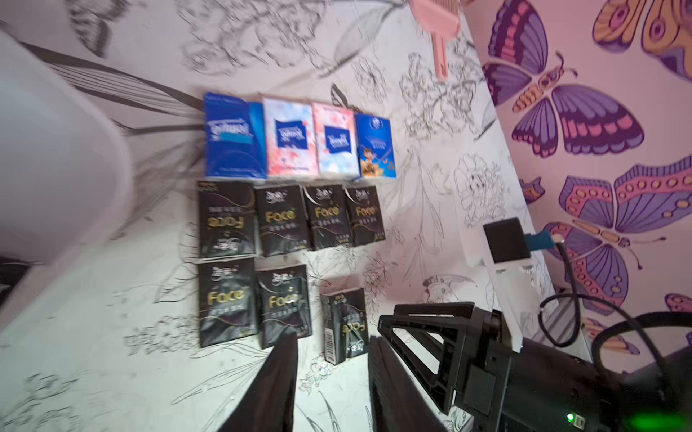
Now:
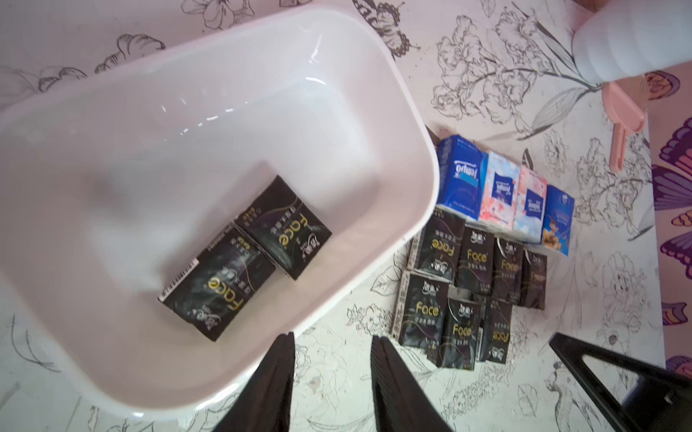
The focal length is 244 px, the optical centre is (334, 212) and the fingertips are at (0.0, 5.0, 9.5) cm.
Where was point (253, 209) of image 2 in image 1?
out of view
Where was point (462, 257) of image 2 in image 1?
[263, 223]
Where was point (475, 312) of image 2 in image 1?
[298, 274]
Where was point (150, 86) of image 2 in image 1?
out of view
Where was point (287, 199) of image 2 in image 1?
out of view
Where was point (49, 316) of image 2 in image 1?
out of view
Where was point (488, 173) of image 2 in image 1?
[267, 123]
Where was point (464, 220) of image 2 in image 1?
[250, 183]
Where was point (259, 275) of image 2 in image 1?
out of view
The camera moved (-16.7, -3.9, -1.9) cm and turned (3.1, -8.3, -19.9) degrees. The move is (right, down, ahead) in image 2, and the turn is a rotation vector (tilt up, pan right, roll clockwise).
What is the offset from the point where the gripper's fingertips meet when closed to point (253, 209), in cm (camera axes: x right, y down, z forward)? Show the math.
Match in image 1: out of view, so can't triangulate
Depth by eye ≈ 17.6 cm
Right of the camera = (x - centre x) · depth / focal length = (253 - 334) · 17.6 / 244 = -5.8 cm
Down from the camera = (y - centre y) · depth / focal length = (209 - 212) · 17.6 / 244 = -0.2 cm
Offset = (right, down, depth) - fingertips = (-5.8, -0.2, 17.6) - (0.0, 5.0, 9.5) = (-5.8, -5.2, 8.1) cm
Is that point where the fingertips would close? no
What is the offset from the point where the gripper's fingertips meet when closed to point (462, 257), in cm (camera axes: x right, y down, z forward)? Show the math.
Match in image 1: (263, 223)
Lens distortion: small
Corrected for the turn = (263, 223) rotated by (-3.1, 8.3, 19.9) degrees = (298, 217)
Parallax in x = 298 - 462 = -164 px
Pixels from centre = 298 - 334 = -36 px
Depth = (focal length · move right - pixels from centre · move ahead) / parallax = (244 · (-16.7) - (-36) · (-1.9)) / (-164) = (-4074.8 - 68.4) / (-164) = -4143.2 / (-164) = 25.3 cm
Right of the camera = (x - centre x) · depth / focal length = (462 - 334) · 25.3 / 244 = 13.3 cm
Down from the camera = (y - centre y) · depth / focal length = (257 - 212) · 25.3 / 244 = 4.7 cm
Offset = (right, down, depth) - fingertips = (13.3, 4.7, 25.3) - (0.0, 5.0, 9.5) = (13.3, -0.3, 15.8) cm
Is that point where the fingertips would close? no
